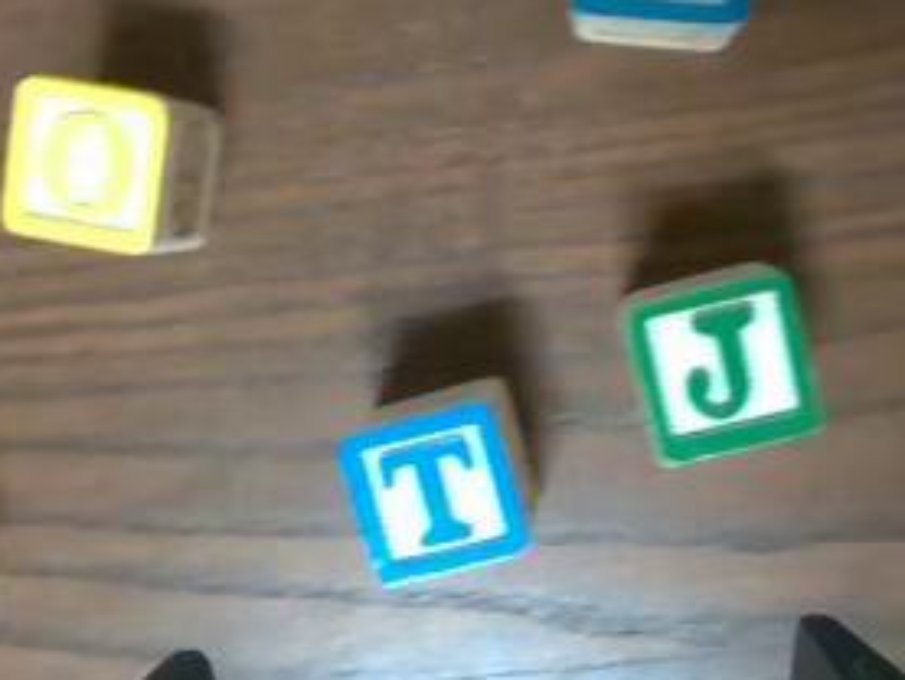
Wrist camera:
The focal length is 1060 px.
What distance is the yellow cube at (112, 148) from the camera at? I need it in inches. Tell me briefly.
The camera is separated from the yellow cube at (112, 148) by 7.8 inches.
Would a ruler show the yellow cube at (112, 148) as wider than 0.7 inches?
Yes.
